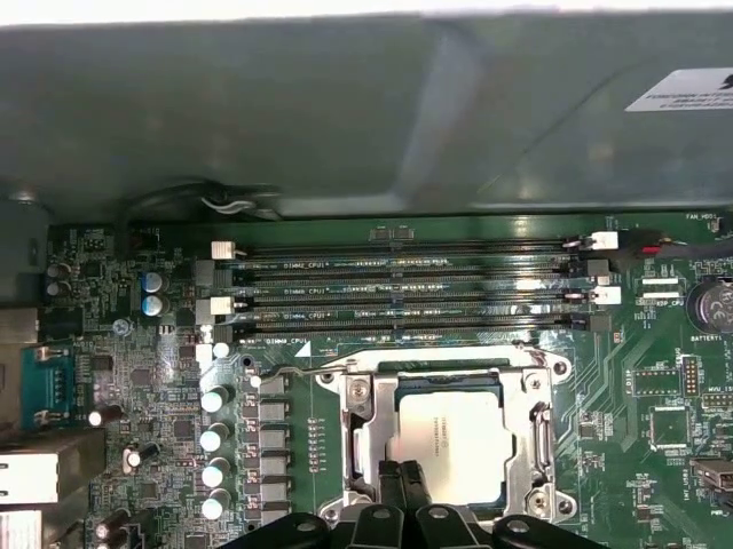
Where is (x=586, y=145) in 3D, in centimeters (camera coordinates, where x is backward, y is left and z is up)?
(-10.8, -5.3, 3.2)

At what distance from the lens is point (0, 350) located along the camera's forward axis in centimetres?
16.0

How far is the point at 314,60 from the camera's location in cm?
7.1

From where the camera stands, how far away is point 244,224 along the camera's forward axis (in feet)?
0.600

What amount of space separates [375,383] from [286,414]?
0.124 ft

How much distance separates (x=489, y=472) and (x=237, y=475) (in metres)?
0.099

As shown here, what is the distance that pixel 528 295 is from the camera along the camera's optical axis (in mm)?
182

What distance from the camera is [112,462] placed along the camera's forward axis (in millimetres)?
180

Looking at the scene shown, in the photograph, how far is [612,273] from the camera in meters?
0.184

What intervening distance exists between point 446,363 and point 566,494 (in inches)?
2.86

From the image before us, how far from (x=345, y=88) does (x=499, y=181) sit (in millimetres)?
77

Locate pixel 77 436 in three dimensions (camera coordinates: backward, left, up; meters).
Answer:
(-0.167, 0.108, -0.058)

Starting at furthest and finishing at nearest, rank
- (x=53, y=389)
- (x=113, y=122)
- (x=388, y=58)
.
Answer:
(x=53, y=389), (x=113, y=122), (x=388, y=58)

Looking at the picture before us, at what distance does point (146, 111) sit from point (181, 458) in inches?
5.60

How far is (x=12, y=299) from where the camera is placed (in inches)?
6.41

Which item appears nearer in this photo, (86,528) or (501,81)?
(501,81)

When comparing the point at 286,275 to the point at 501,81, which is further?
the point at 286,275

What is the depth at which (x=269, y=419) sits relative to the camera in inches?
6.85

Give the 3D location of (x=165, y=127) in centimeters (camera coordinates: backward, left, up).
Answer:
(-9.7, 4.3, 3.3)

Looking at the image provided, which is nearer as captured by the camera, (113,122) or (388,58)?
(388,58)

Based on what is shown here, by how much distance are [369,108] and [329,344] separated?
0.366 ft

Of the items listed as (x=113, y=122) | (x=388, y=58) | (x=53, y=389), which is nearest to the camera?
(x=388, y=58)

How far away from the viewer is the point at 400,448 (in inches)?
6.83
